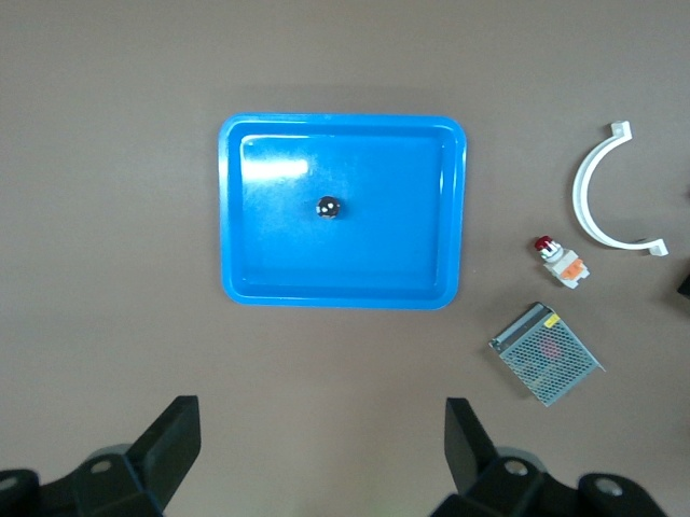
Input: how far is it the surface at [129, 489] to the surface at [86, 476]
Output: 1.7 centimeters
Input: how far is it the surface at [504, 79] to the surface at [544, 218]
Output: 20.4 centimeters
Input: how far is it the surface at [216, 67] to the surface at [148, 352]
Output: 43.5 centimeters
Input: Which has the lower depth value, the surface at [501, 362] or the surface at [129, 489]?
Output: the surface at [129, 489]
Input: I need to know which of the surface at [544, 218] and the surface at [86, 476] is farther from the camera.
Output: the surface at [544, 218]
